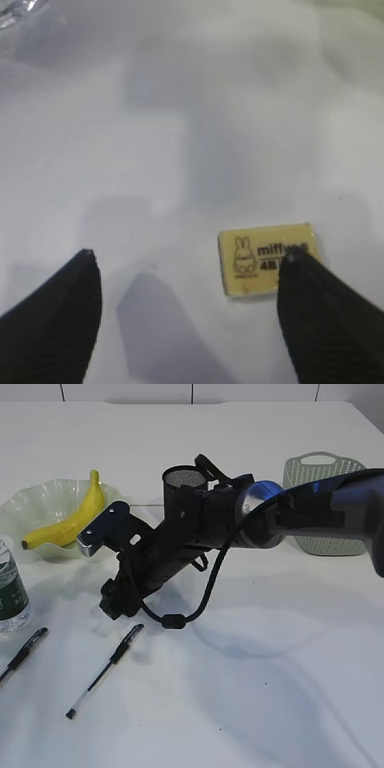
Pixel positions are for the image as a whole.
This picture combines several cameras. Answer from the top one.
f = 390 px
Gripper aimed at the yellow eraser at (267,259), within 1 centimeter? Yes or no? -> No
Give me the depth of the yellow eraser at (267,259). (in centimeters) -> Looks like 13.2 centimeters.
